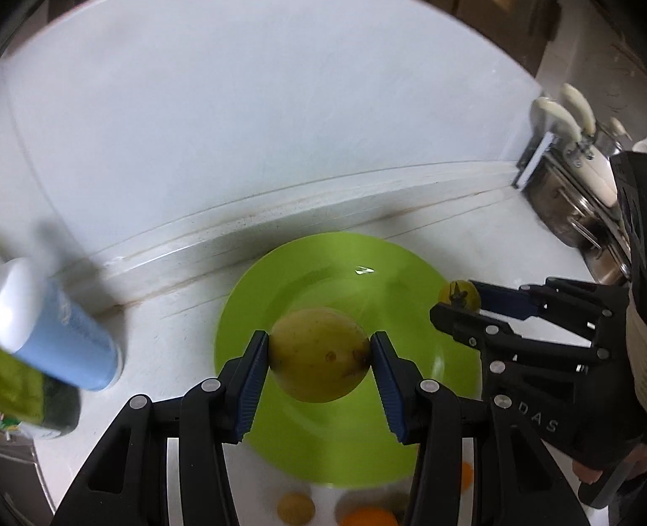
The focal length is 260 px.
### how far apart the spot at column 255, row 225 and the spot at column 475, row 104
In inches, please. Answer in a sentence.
distance from the spot at column 255, row 225 to the spot at column 475, row 104 is roughly 12.0 inches

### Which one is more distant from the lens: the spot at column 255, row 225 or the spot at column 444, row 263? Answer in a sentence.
In this photo, of the spot at column 255, row 225 and the spot at column 444, row 263, the more distant one is the spot at column 444, row 263.

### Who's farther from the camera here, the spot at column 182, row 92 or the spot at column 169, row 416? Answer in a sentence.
Of the spot at column 182, row 92 and the spot at column 169, row 416, the more remote from the camera is the spot at column 182, row 92.

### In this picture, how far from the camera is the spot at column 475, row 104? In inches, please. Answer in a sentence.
The estimated depth of the spot at column 475, row 104 from the camera is 9.4 inches.

